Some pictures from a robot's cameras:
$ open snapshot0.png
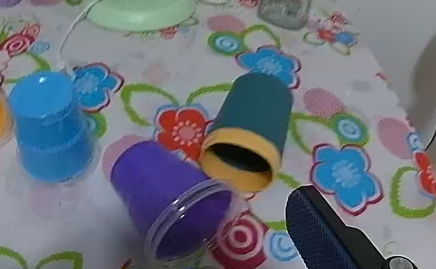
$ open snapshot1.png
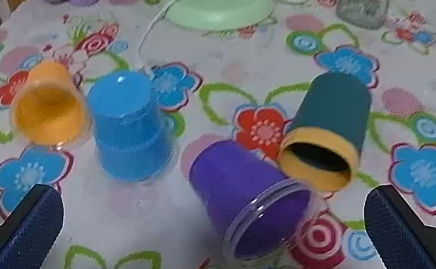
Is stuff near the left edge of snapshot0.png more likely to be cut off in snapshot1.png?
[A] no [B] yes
[A] no

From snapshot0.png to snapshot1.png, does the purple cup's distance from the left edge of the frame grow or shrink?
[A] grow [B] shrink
[A] grow

